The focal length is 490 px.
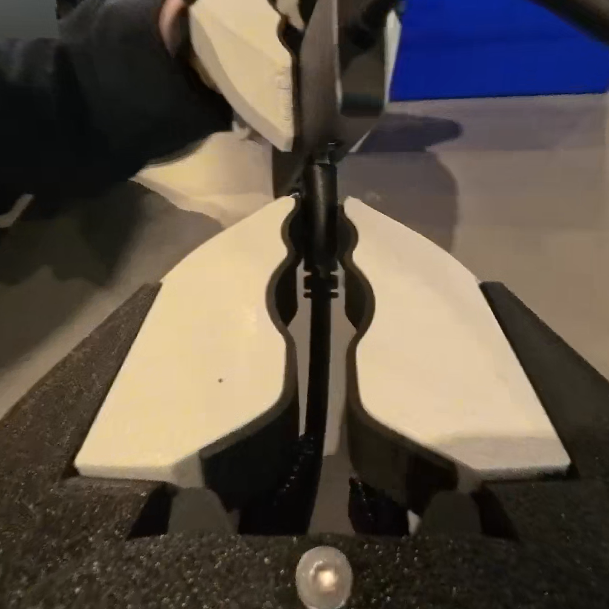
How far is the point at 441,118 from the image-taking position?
0.360m

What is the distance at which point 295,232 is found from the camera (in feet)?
0.370

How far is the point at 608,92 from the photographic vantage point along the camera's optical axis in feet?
1.160

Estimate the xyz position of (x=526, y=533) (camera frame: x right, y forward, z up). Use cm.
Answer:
(2.5, 5.8, -2.5)

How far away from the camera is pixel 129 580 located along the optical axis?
53 millimetres

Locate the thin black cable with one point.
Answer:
[315,354]

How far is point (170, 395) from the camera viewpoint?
75 mm

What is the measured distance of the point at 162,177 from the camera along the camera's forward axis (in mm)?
363

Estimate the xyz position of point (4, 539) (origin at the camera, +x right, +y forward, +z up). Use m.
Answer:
(-0.034, 0.061, -0.026)

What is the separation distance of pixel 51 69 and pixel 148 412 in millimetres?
284

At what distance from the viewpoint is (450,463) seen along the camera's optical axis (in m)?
0.065

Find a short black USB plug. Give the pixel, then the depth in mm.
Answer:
(319, 197), 122 mm

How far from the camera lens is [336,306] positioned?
0.835 ft
